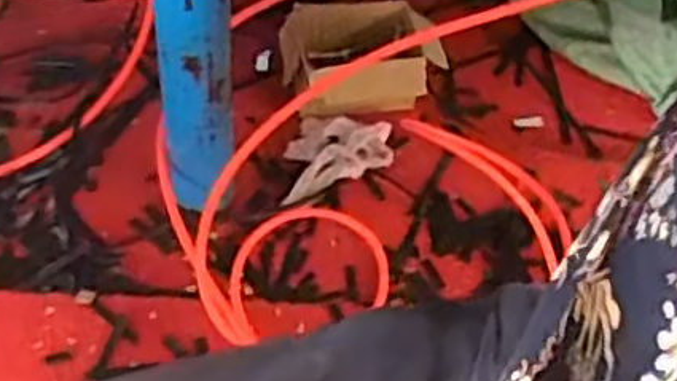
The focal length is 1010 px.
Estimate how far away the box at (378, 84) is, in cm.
107.3
